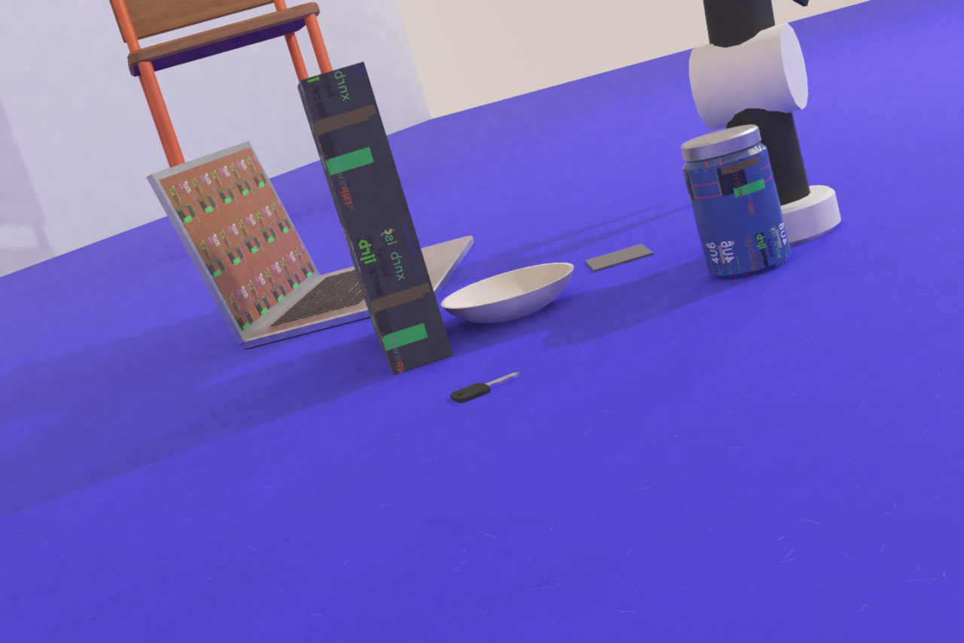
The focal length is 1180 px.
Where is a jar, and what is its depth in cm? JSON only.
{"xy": [735, 202], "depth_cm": 98.8}
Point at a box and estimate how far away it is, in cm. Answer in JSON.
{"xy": [374, 216], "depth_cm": 100.7}
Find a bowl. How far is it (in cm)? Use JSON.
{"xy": [507, 290], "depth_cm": 118.5}
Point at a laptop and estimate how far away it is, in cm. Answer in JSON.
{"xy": [265, 251], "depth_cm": 152.3}
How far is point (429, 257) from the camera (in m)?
1.548
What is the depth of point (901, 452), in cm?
58.2
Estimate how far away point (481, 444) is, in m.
0.781
